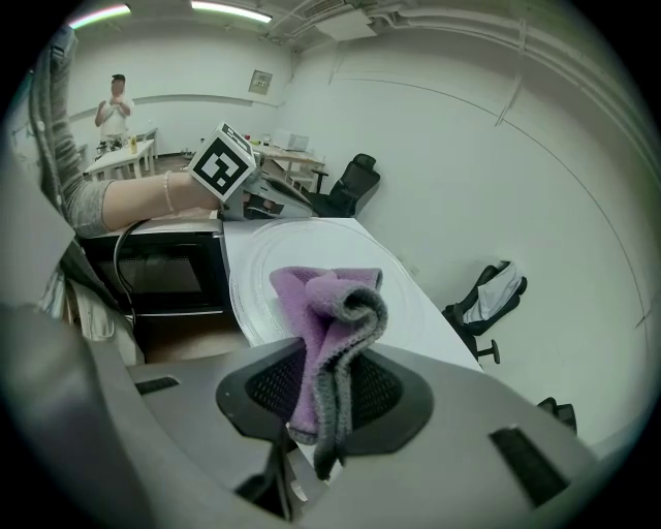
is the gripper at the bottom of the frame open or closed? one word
Closed
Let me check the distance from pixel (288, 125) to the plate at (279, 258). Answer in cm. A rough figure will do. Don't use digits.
Four hundred thirty-five centimetres
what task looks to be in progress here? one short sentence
A clear glass plate next to a microwave seems to be getting wiped with a purple and grey cloth.
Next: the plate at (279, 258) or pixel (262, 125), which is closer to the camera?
The plate at (279, 258)
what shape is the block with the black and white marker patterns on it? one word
Cube
